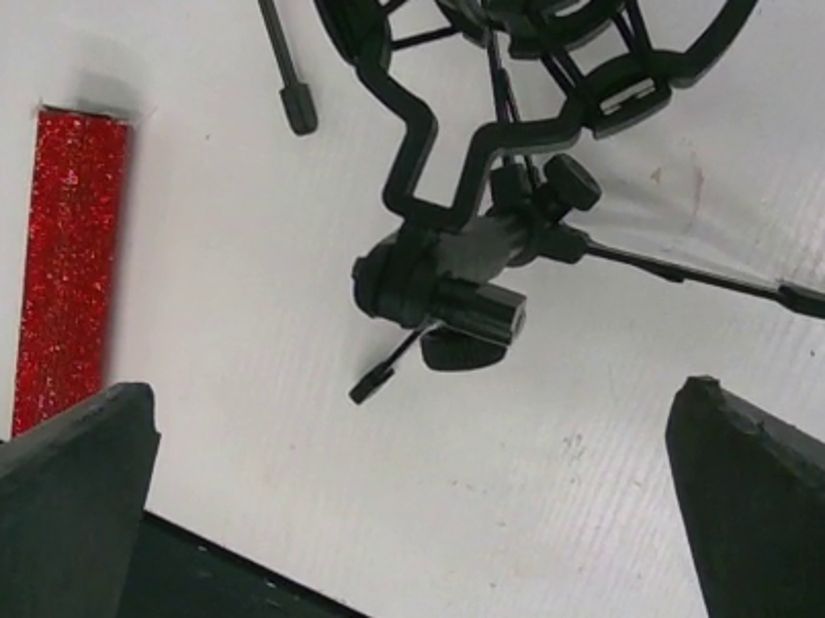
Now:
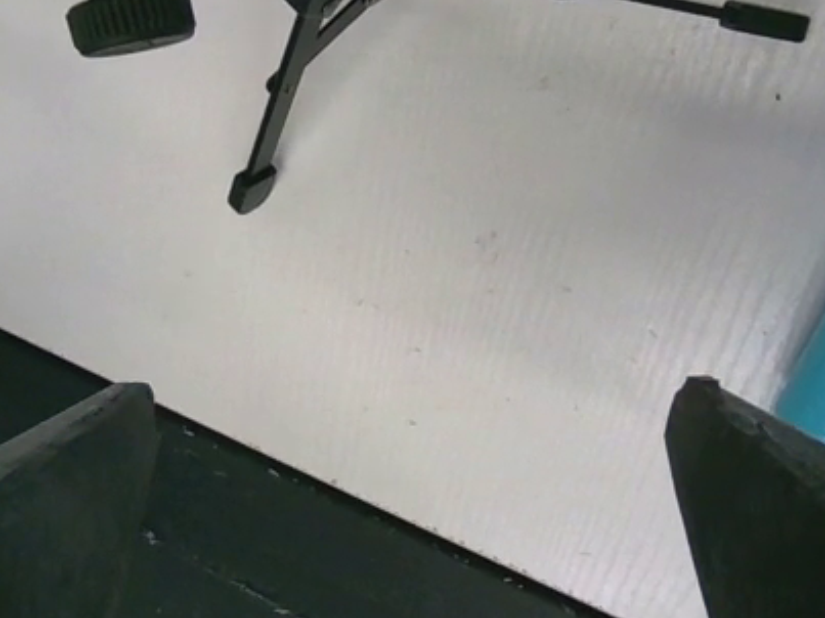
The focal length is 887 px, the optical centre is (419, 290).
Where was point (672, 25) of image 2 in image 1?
[736, 297]
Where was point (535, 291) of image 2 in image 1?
[610, 483]
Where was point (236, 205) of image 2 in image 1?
[357, 398]
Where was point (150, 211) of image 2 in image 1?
[262, 391]
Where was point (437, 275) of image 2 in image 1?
[526, 464]
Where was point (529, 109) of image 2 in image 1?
[616, 342]
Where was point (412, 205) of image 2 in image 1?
[510, 407]
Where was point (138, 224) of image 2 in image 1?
[248, 400]
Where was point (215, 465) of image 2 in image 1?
[296, 615]
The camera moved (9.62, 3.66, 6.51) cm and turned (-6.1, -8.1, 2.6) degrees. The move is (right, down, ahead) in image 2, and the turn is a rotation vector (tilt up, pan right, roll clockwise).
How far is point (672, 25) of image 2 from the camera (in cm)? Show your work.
In image 1: (736, 297)
Lens distortion: small
Corrected for the turn = (736, 297) rotated by (6.1, 8.1, -2.6) degrees = (886, 181)
Shift in x = 886 - 672 = 214 px
Pixels from centre = 886 - 419 = 467 px
Depth = (focal length * move right - pixels from centre * move ahead) / shift = (887 * 9.62 - 467 * 6.51) / 214 = (8532.94 - 3040.17) / 214 = 5492.77 / 214 = 25.7 cm
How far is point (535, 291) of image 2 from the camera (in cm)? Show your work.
In image 1: (610, 483)
Lens distortion: small
Corrected for the turn = (610, 483) rotated by (6.1, 8.1, -2.6) degrees = (749, 380)
Shift in x = 749 - 535 = 214 px
Pixels from centre = 749 - 419 = 330 px
Depth = (focal length * move right - pixels from centre * move ahead) / shift = (887 * 9.62 - 330 * 6.51) / 214 = (8532.94 - 2148.3) / 214 = 6384.64 / 214 = 29.8 cm
